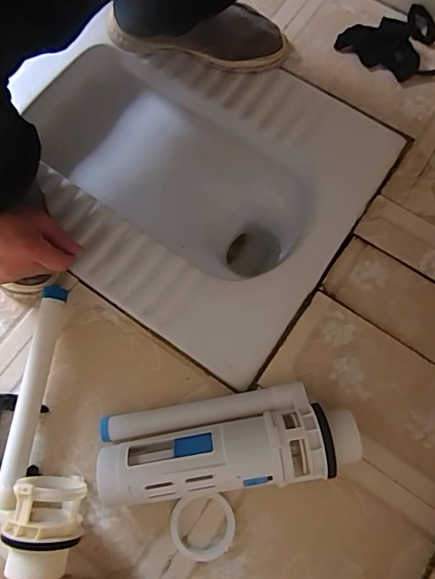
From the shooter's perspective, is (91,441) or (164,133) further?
(164,133)

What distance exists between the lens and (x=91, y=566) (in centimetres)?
49.0

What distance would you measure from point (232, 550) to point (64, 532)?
186 mm

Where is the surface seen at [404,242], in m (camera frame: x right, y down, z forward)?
(0.256, -0.065, 0.598)

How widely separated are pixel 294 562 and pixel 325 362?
0.748 ft

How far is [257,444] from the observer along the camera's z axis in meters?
0.462

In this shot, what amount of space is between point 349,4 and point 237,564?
32.64 inches

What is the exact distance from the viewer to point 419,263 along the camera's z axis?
59.0cm

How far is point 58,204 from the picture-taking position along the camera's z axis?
2.023 feet

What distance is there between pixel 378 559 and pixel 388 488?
7.5 centimetres

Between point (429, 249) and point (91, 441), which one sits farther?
point (429, 249)

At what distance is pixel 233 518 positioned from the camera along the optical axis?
496 mm

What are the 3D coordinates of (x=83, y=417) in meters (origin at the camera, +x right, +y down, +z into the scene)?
(-0.164, 0.157, 0.535)

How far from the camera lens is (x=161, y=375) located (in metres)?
0.552

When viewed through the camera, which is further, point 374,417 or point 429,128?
point 429,128

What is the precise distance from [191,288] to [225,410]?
164 millimetres

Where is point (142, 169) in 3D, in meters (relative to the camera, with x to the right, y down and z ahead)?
(-0.132, -0.212, 0.772)

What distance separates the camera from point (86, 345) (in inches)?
22.02

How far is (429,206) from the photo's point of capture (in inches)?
24.01

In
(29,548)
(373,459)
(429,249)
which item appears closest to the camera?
(29,548)

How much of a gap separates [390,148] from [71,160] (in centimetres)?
50.8

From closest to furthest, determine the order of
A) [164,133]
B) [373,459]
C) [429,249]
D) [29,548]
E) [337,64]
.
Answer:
[29,548] → [373,459] → [429,249] → [337,64] → [164,133]

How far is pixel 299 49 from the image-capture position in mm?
687
